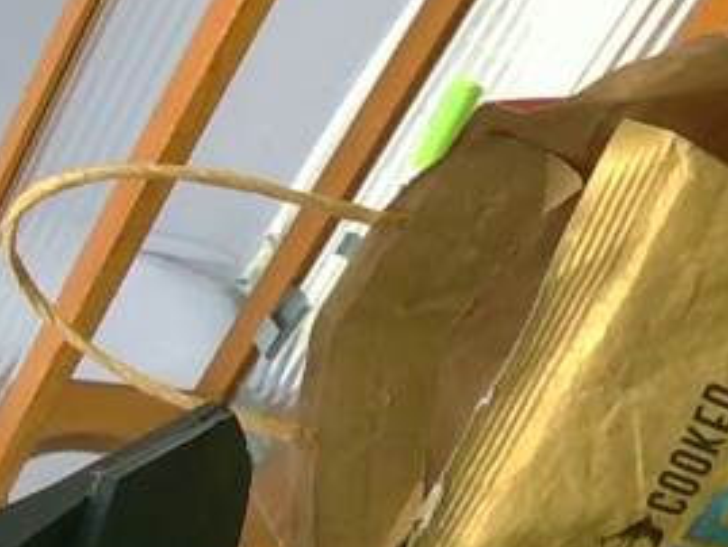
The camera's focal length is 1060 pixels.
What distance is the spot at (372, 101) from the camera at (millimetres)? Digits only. 466
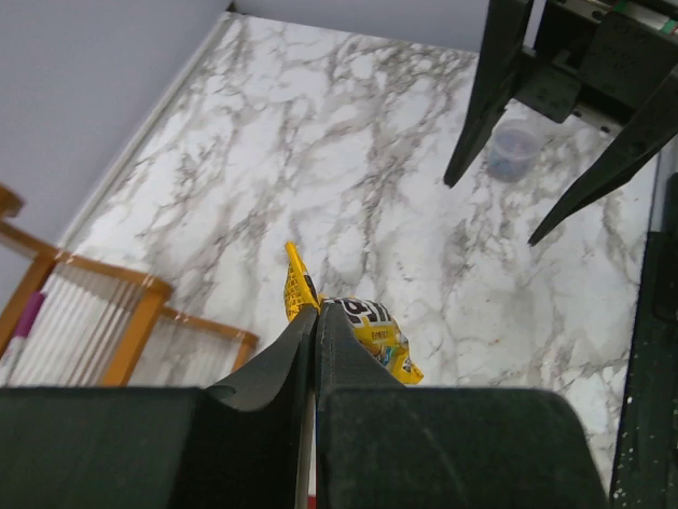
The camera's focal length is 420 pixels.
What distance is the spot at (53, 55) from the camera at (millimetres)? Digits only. 535
